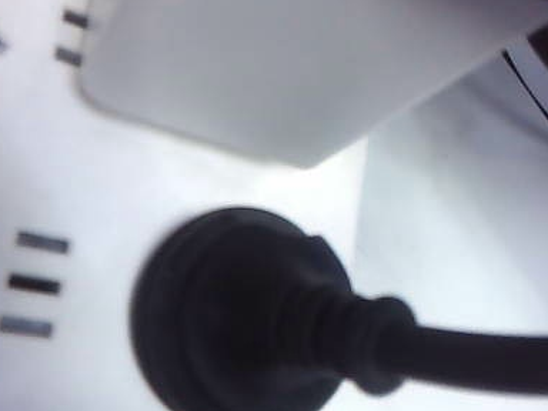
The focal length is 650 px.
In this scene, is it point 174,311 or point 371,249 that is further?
point 371,249

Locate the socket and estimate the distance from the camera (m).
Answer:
(36, 284), 0.095 m

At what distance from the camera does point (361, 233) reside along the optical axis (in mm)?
186

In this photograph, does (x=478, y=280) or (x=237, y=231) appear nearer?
(x=237, y=231)

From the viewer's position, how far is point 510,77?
0.254m

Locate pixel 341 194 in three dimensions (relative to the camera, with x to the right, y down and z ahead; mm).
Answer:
(13, -2, 126)

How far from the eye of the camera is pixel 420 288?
19.0 cm

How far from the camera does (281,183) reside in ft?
0.396

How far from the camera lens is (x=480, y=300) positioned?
0.659 feet

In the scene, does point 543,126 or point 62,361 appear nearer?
point 62,361

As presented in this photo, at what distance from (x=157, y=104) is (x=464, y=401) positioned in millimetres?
129

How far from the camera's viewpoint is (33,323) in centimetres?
9.3

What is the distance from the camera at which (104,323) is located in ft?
0.322

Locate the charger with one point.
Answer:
(276, 32)

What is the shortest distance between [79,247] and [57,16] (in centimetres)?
4.0

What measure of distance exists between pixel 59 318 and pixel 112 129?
3.3 centimetres

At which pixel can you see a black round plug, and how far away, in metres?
[237, 326], 0.096 metres

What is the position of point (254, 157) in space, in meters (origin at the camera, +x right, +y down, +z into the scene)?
(-0.004, -0.009, 0.118)

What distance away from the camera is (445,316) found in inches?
7.52
